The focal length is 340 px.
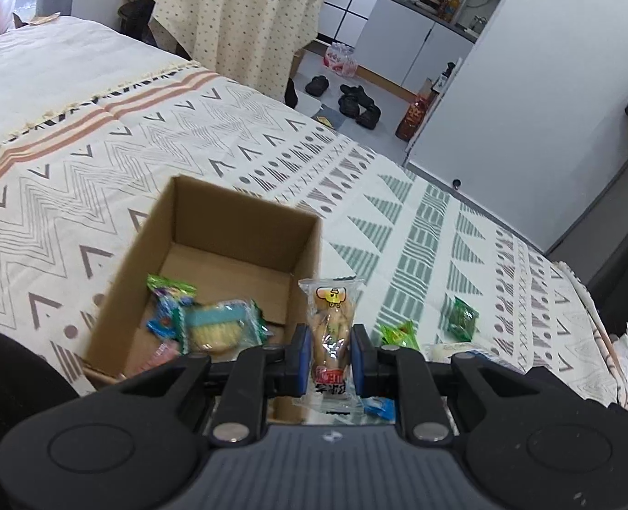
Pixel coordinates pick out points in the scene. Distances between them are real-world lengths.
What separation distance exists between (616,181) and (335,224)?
4.980 ft

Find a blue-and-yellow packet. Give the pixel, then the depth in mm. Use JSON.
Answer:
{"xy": [223, 326], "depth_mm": 259}

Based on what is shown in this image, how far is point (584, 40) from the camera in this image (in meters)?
0.850

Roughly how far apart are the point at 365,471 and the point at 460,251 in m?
0.545

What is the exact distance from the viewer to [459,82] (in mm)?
1276

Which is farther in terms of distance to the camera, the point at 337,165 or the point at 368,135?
the point at 368,135

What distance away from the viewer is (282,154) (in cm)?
56.7

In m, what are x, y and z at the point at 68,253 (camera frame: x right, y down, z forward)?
(-0.264, 0.000, 0.296)

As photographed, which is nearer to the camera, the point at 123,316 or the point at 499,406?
the point at 499,406

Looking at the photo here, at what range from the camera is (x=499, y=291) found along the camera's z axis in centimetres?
49.8

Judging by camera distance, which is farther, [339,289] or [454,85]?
[454,85]

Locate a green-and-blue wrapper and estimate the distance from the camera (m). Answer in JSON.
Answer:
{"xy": [170, 300], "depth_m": 0.279}

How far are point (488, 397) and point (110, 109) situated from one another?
0.654 meters

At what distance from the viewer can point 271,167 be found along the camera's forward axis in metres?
0.533

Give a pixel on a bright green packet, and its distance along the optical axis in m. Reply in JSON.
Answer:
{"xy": [399, 335], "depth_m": 0.347}

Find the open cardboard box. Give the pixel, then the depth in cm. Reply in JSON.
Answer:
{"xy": [239, 220], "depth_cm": 32.3}

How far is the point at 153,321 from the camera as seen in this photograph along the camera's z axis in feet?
0.904

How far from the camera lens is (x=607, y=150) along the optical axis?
1053 mm

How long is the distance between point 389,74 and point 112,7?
2.023m

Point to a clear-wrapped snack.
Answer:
[331, 328]

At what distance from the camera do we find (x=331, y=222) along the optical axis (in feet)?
1.566

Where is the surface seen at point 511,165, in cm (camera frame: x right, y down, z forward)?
(91.4, -41.8, 135.5)

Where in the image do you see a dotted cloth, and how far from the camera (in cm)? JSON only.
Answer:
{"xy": [229, 14], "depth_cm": 68.7}
